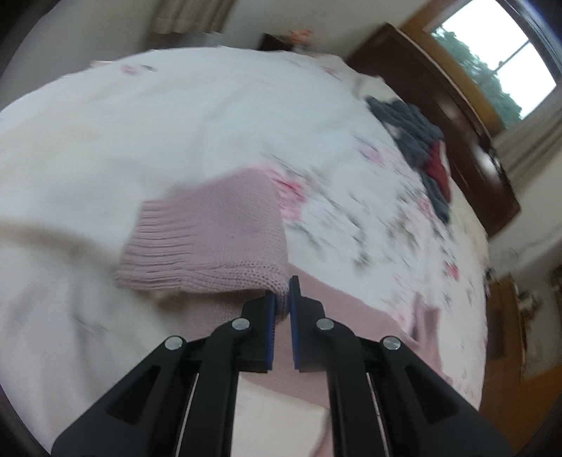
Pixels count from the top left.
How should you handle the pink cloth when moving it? Grip it firmly and lift it gently.
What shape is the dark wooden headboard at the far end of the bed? It is a wide panel with a curved outline.
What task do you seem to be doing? You seem to be picking up or moving a pink cloth on a bed.
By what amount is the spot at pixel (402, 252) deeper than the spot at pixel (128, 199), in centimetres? 28.0 centimetres farther.
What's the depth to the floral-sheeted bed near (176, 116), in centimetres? Maybe 24.2 centimetres.
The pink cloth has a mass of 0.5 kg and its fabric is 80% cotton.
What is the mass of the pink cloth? 0.5 kg
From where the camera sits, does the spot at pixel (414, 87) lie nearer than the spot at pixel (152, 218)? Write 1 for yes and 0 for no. 0
